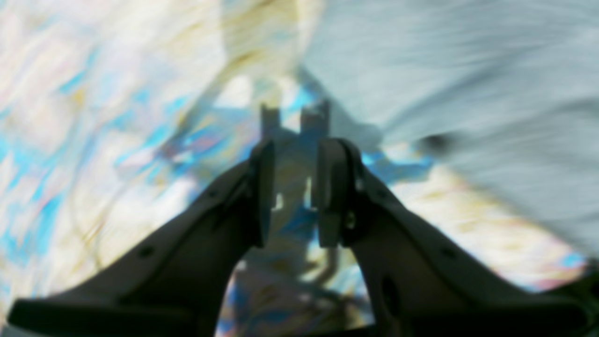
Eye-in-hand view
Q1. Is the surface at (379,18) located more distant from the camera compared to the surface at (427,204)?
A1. no

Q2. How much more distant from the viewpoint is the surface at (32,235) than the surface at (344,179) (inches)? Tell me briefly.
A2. 2.8 inches.

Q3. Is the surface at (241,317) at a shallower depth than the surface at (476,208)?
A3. no

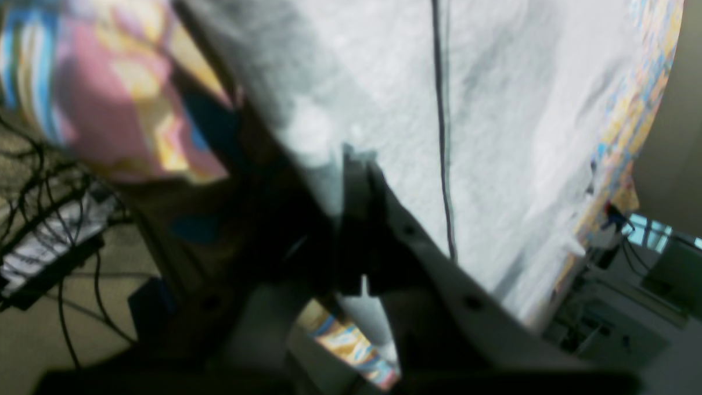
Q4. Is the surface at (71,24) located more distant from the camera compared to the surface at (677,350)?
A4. no

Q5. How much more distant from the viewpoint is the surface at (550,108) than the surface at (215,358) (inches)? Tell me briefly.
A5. 7.6 inches.

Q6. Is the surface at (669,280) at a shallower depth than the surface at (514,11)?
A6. no

